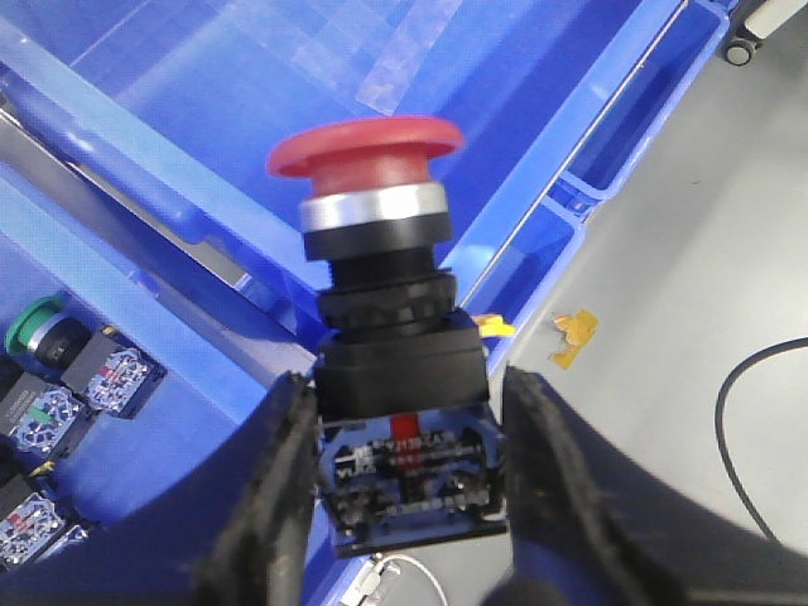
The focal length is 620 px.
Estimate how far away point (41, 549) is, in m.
0.312
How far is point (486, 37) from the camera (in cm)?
48.0
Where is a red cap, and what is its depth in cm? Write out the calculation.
Position in the image: (374, 152)
Edge pixels: (267, 167), (463, 141)
Size in pixels = sqrt((463 - 267)**2 + (167 - 141)**2) = 198 px
True size ~ 3.6 cm
Distance = focal length * true size / size in pixels = 620 * 3.6 / 198 = 11.3 cm
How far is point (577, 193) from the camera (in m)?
0.910
